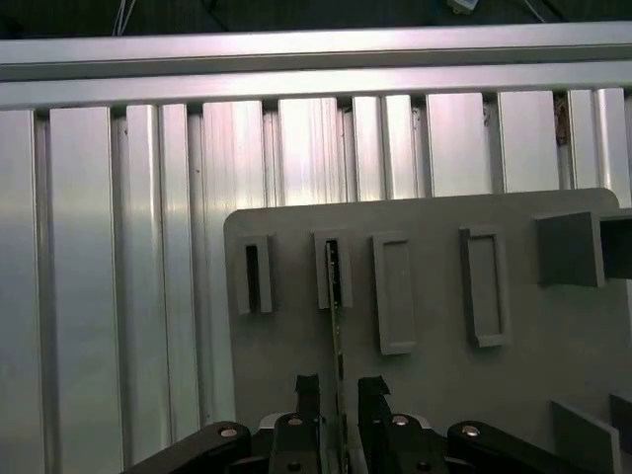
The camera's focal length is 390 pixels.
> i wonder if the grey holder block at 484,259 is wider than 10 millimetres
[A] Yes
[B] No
A
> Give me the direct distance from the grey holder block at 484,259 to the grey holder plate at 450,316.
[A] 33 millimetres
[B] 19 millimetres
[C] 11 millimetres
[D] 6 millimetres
A
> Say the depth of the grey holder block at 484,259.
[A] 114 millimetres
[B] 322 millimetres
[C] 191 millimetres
C
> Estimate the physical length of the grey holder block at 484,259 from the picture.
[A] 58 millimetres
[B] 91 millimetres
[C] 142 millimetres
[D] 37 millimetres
A
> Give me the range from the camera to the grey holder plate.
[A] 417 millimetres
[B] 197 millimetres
B
